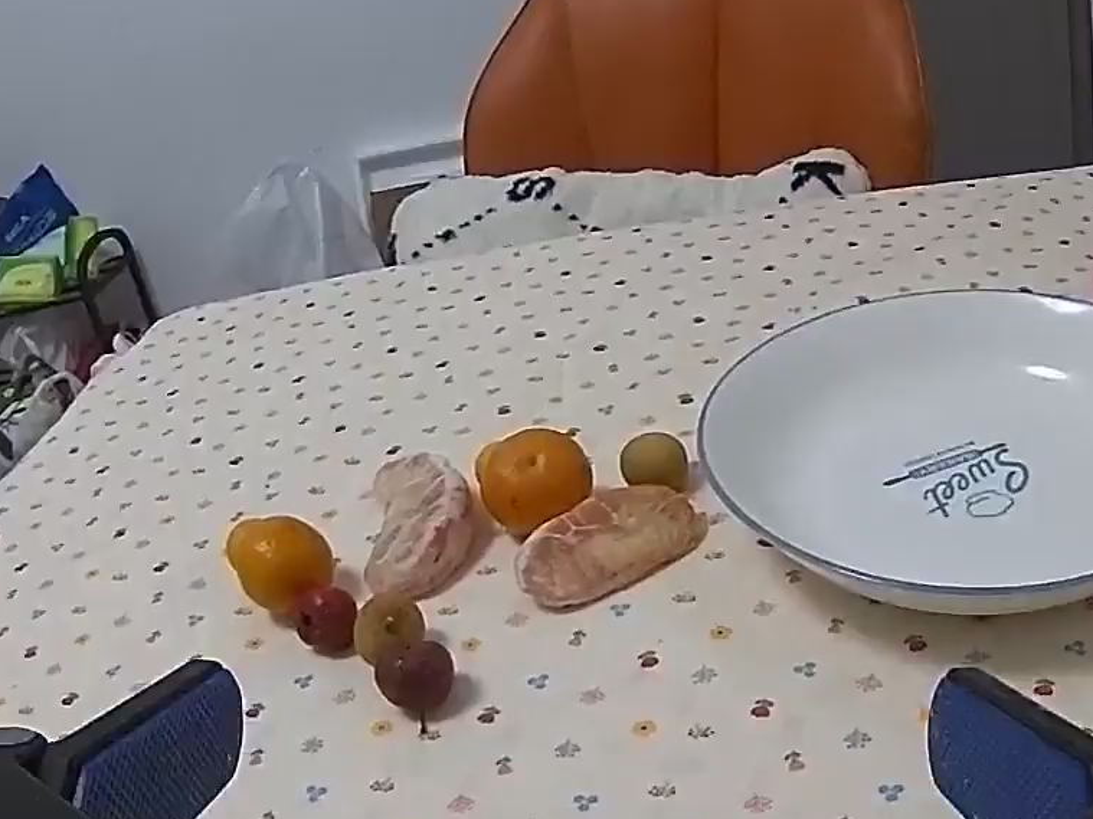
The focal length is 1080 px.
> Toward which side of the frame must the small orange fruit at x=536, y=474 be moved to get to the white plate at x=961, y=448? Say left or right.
right
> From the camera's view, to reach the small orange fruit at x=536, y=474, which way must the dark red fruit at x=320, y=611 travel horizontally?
right
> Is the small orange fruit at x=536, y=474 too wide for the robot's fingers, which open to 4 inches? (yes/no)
no
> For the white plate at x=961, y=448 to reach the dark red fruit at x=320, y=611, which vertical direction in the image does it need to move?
down
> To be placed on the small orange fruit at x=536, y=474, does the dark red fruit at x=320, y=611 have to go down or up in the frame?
up
